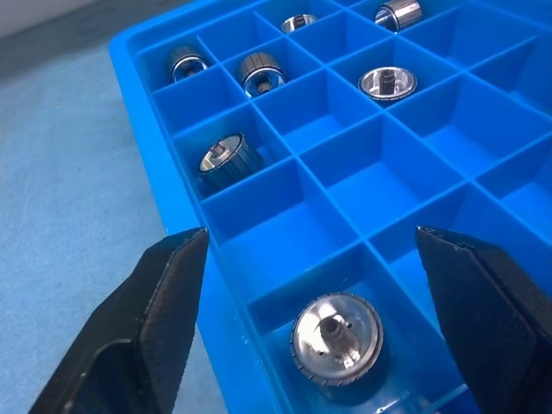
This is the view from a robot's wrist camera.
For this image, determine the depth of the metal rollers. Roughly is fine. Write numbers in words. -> five inches
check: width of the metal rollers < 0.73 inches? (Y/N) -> N
